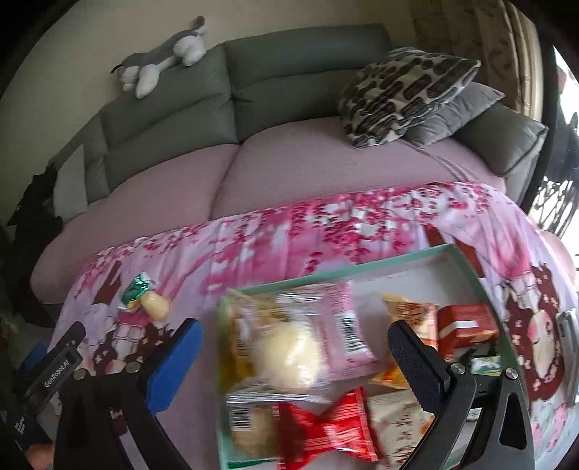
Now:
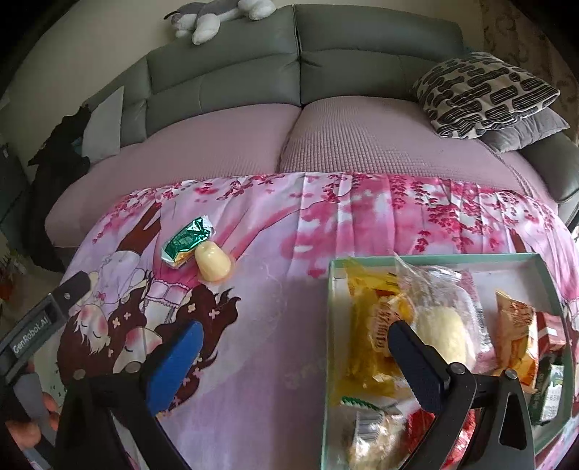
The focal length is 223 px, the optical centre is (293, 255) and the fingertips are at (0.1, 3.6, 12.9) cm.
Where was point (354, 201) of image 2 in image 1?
[258, 237]
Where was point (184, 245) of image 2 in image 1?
[131, 296]
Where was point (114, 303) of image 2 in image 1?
[95, 345]
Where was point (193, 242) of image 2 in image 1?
[138, 293]
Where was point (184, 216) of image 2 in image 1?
[136, 271]
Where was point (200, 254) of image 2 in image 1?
[144, 302]
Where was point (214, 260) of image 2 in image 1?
[153, 305]
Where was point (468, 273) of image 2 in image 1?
[340, 286]
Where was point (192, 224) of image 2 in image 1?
[135, 279]
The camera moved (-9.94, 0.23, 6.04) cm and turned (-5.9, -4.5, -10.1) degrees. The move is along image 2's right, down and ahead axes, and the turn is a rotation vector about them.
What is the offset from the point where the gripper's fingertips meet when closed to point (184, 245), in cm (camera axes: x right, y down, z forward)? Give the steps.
Same point in image 1: (131, 296)
Lens distortion: too large to triangulate
Depth ≈ 21.4 cm
Right of the camera ≈ -11.4 cm
Down from the camera ≈ -1.0 cm
From the fingertips = (right, down, depth) - fingertips = (-11.4, -1.0, 21.4) - (0.1, 3.6, 12.9) = (-11.5, -4.6, 8.5) cm
Is that point where the fingertips would close? no
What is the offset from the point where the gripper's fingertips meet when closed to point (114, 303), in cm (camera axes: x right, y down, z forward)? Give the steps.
Same point in image 1: (95, 345)
Lens distortion: too large to triangulate
Depth ≈ 22.1 cm
Right of the camera ≈ -23.8 cm
Down from the camera ≈ 6.5 cm
From the fingertips = (right, down, depth) - fingertips = (-23.8, 6.5, 22.1) - (0.1, 3.6, 12.9) = (-23.9, 2.9, 9.2) cm
Is that point where the fingertips would close? no
